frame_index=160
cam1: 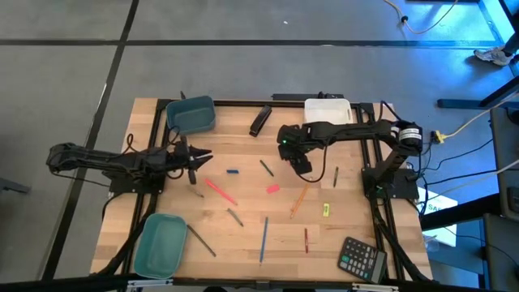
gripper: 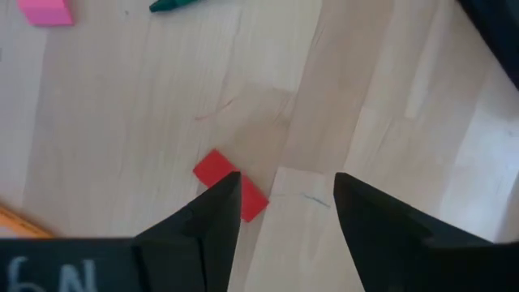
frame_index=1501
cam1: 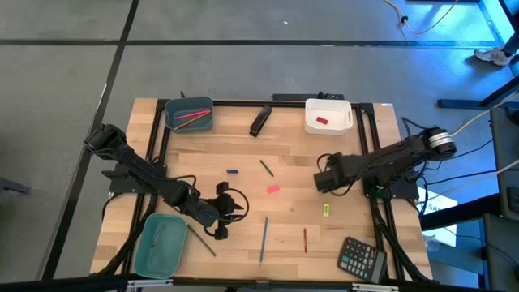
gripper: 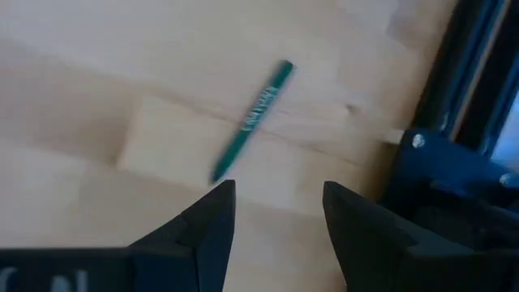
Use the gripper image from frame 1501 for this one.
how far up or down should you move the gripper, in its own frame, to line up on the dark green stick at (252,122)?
up by 1.1 centimetres

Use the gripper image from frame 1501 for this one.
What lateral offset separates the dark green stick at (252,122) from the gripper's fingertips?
left by 1.4 centimetres

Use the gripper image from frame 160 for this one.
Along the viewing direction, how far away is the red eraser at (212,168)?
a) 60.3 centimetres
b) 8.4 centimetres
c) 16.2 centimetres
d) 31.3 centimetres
c) 16.2 centimetres

